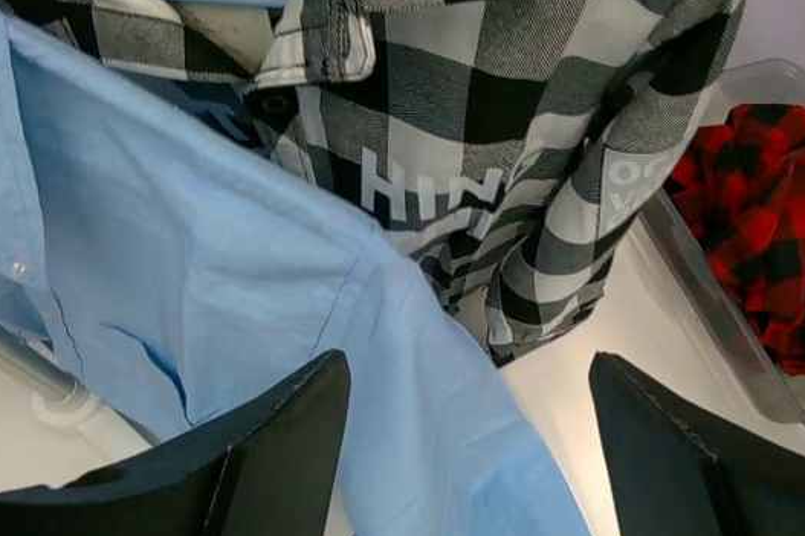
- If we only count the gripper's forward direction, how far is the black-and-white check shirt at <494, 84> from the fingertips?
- Around 0.129m
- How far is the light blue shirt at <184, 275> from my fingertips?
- Around 0.146m
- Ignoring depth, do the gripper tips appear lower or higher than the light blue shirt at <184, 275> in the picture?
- Lower
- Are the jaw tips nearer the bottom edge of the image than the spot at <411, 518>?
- No
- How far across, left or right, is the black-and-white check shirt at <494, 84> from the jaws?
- Right by 0.006m
